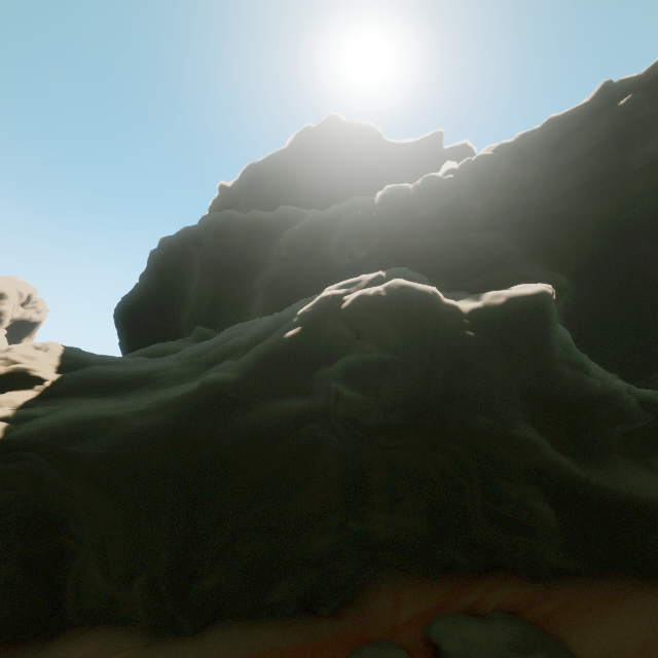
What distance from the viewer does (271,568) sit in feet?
28.4

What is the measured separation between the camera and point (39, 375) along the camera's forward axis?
42.5 ft

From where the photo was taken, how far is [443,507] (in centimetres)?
931

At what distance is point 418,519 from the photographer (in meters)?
8.88

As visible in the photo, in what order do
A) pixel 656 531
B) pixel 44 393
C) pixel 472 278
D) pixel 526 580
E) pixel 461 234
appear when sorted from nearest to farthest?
pixel 656 531
pixel 526 580
pixel 44 393
pixel 472 278
pixel 461 234

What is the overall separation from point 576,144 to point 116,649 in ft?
87.3

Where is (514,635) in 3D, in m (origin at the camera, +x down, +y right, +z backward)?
(6.95, 4.20, -7.45)

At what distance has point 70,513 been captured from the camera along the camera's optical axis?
9.86 meters

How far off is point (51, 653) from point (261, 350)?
10.6 m

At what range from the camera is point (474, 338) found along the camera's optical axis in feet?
27.8

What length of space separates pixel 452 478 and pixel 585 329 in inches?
404

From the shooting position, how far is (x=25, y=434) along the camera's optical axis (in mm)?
8633

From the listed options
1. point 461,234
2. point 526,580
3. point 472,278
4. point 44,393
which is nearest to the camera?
point 526,580

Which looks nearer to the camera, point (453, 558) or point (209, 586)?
point (209, 586)

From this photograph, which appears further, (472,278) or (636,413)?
(472,278)

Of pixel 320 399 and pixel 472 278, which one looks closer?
pixel 320 399

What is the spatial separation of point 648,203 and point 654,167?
5.04ft

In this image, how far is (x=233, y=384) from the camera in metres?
9.80

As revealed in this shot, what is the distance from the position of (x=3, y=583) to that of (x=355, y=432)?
11.6 metres

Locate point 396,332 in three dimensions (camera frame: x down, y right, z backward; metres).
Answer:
(0.11, 2.07, -10.12)

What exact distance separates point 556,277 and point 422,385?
1001cm

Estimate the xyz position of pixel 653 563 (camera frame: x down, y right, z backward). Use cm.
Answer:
(540, 746, -756)

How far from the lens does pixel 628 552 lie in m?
7.72
